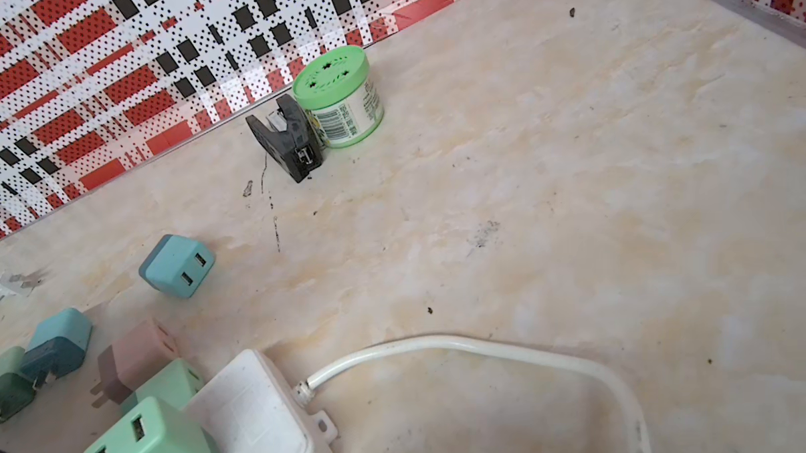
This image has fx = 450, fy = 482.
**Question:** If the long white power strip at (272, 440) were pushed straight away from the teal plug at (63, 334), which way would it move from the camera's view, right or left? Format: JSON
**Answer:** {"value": "right"}

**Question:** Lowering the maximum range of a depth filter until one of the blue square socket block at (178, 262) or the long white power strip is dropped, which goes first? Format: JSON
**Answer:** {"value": "the blue square socket block"}

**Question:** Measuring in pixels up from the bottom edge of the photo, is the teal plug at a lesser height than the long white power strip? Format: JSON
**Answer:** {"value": "no"}

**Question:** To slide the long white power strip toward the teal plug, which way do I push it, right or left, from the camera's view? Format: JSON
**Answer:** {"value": "left"}

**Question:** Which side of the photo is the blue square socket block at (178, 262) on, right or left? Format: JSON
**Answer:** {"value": "left"}

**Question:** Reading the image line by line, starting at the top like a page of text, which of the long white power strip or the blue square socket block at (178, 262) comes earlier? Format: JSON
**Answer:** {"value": "the blue square socket block"}

